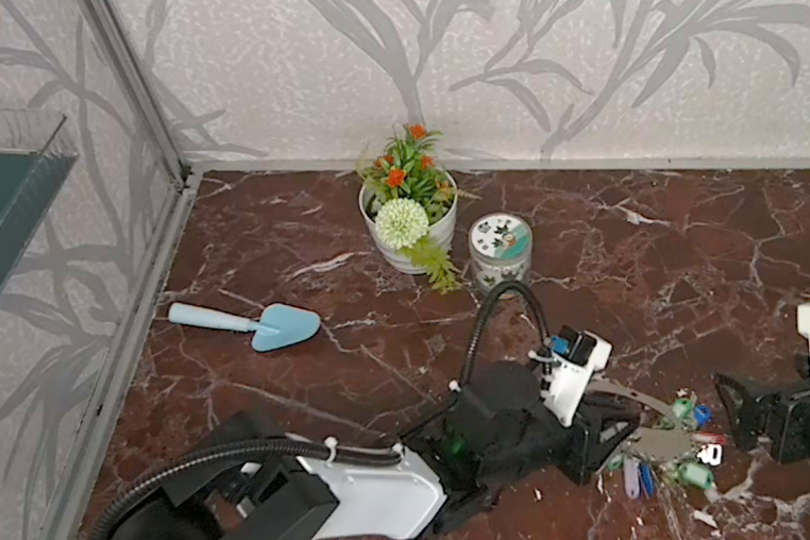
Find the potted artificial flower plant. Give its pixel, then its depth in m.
(406, 200), 0.989 m
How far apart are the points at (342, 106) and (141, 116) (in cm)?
28.9
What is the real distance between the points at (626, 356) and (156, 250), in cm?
72.8
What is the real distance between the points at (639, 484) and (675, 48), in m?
0.61
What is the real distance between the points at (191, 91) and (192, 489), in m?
0.83
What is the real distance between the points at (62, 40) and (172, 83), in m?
0.18
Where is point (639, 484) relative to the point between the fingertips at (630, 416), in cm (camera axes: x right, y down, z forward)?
1.6, 8.8, 4.5
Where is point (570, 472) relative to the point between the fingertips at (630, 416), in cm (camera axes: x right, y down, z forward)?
-7.0, 4.0, -6.8
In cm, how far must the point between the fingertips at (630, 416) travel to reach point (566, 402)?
10.8
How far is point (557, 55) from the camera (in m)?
1.13
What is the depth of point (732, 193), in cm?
121.4
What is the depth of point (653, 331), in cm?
105.2
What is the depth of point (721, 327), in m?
1.06
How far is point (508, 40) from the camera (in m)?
1.12
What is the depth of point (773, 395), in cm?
68.4
